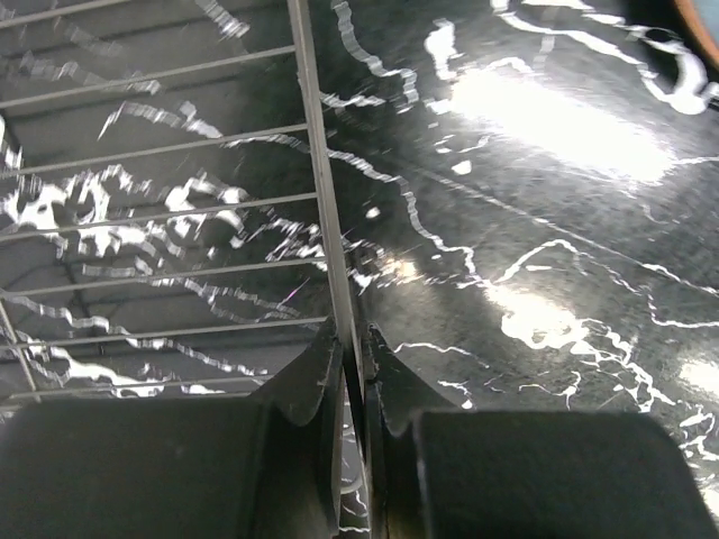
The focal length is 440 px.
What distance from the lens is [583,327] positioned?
0.766 ft

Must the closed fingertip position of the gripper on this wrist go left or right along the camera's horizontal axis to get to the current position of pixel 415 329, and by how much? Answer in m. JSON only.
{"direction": "right", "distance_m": 0.032}

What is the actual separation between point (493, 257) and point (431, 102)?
0.08 meters

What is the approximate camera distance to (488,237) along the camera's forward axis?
0.729ft

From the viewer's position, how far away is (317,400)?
0.08 meters

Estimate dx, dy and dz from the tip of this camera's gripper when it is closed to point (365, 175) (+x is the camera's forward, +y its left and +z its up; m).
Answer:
(0.069, -0.004, 0.068)

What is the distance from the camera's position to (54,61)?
8.43 inches

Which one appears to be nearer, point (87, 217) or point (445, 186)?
point (445, 186)

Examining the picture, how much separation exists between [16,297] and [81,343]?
0.153 feet

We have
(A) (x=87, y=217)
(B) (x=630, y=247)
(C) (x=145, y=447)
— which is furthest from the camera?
(A) (x=87, y=217)

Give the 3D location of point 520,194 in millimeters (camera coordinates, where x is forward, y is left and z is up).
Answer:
(213, -78, 39)

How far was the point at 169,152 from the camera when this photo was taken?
0.22m

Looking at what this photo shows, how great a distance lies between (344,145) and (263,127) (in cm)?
4.1

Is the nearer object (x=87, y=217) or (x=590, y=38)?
(x=590, y=38)

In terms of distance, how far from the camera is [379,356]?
110 millimetres

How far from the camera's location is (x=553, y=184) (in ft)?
0.69

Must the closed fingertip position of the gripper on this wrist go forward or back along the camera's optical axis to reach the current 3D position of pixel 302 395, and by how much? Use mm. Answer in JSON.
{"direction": "back", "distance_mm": 67}

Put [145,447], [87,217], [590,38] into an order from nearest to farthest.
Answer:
[145,447] < [590,38] < [87,217]

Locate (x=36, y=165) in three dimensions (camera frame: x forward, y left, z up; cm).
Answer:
(23.4, 17.6, 5.8)

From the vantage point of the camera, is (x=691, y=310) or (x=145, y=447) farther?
(x=691, y=310)

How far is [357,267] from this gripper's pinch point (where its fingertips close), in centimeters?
8.9

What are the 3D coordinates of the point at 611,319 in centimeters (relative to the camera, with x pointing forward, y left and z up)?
(23.0, -13.3, -2.4)

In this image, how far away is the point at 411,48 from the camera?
19.6 cm

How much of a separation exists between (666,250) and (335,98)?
179 millimetres

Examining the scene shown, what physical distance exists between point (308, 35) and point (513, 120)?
10.2cm

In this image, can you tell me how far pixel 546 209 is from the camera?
214mm

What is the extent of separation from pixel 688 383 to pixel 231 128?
0.28 metres
